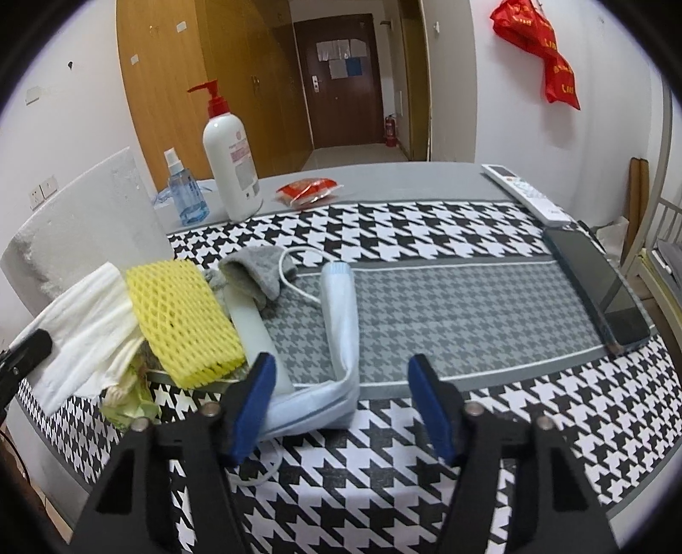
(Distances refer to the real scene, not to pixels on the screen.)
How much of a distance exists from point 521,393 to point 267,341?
6.68 inches

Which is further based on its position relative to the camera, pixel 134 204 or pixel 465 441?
pixel 134 204

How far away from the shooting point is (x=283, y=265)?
0.21m

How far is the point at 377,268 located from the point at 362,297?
3.6 cm

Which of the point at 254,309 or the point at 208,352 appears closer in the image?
the point at 208,352

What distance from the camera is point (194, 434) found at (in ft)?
0.20

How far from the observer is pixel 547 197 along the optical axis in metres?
1.07

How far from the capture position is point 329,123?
3.13 metres

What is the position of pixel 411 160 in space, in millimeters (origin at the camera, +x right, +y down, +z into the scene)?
(761, -1404, 2502)

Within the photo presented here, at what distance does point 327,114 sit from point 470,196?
3.60 m

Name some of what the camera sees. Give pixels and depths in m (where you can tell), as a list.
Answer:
- yellow foam net sleeve [179,320]
- grey sock [256,273]: 0.169 m
- red packet [307,190]: 0.313 m
- blue spray bottle [183,192]: 0.327 m
- remote [524,194]: 0.271 m
- phone [597,286]

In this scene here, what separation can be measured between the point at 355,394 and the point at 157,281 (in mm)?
137

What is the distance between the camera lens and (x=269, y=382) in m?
0.10

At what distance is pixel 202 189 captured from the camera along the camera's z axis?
3.878ft

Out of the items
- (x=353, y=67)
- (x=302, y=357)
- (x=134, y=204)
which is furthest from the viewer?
(x=353, y=67)

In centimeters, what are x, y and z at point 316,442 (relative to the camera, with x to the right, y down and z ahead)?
(-1.4, 8.4, 12.7)

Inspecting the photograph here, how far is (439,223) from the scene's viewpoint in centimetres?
26.4

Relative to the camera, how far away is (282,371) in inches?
6.10
